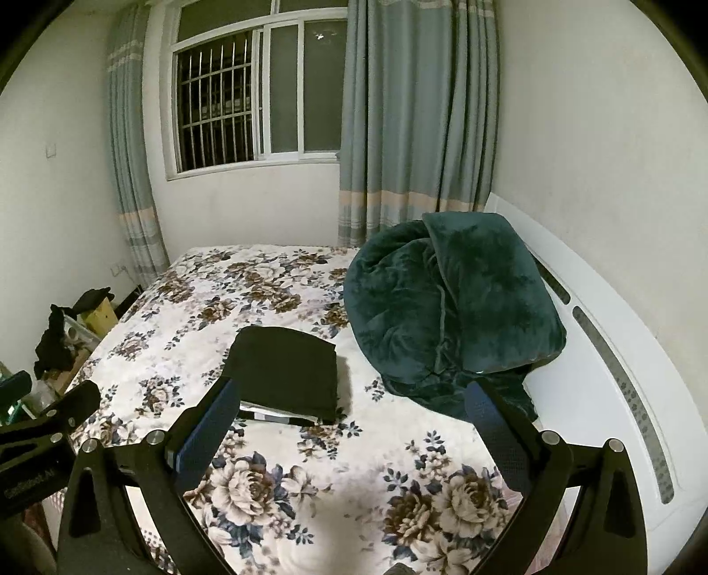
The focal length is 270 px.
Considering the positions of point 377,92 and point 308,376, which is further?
point 377,92

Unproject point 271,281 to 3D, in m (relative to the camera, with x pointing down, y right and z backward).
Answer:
(-0.081, -0.371, -1.236)

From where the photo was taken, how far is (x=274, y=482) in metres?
0.547

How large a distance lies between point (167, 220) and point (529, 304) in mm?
2268

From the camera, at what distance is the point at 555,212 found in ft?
2.561

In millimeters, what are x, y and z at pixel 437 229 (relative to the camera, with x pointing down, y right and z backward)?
(-256, 318, -955)

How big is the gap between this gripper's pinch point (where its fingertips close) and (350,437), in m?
0.637

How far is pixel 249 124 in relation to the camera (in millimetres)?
1481

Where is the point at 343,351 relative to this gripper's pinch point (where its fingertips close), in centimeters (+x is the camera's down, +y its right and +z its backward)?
(14.2, -3.0, -78.6)

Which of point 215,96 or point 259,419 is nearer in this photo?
point 259,419

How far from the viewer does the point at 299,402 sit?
603 mm

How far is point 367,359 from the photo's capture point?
0.891 m

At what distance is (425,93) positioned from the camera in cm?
110.3

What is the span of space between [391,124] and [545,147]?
2.620 feet

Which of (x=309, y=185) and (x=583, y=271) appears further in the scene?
(x=309, y=185)

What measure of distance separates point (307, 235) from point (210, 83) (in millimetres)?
1393

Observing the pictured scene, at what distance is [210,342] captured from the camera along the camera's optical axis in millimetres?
917

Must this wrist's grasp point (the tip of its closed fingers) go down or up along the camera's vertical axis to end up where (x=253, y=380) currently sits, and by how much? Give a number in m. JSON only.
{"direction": "down", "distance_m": 0.161}

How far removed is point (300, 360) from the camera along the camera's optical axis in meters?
0.687

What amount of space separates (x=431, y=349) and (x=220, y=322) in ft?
2.622

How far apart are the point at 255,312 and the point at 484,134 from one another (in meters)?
1.491

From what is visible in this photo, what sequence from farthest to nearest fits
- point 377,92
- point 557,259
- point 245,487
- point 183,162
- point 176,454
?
1. point 183,162
2. point 377,92
3. point 557,259
4. point 245,487
5. point 176,454

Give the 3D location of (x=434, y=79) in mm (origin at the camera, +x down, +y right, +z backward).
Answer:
(-1151, 433, -1040)

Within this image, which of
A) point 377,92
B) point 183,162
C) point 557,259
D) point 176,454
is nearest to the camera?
point 176,454

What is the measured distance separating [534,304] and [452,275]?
0.289 m

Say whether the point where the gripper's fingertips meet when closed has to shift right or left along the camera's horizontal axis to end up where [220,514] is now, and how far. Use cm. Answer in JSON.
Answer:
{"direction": "left", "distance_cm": 31.4}

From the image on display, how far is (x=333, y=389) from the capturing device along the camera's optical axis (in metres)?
0.646
